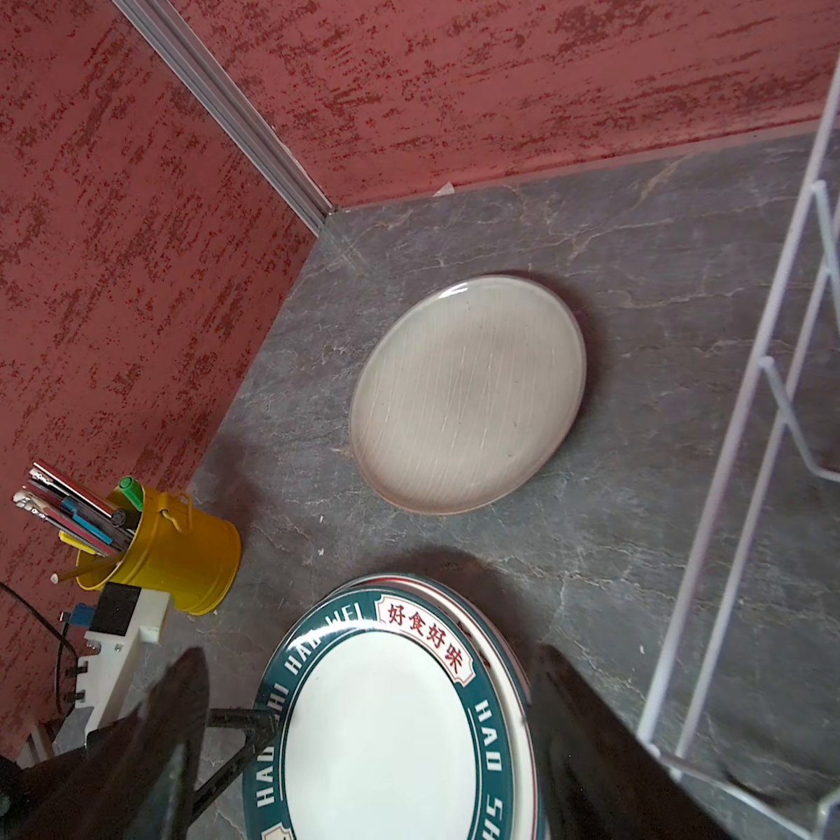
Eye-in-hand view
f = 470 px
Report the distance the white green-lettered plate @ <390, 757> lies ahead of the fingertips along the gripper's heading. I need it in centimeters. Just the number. 11.5
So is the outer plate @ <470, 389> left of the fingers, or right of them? right
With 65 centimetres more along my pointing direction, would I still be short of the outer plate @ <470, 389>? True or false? False
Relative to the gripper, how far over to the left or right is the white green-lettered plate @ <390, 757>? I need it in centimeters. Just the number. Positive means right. 1.7
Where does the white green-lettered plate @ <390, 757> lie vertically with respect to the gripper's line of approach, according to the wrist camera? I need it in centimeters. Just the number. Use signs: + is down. 23.0
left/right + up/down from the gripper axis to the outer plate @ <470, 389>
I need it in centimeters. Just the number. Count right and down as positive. 8.7, 7.2
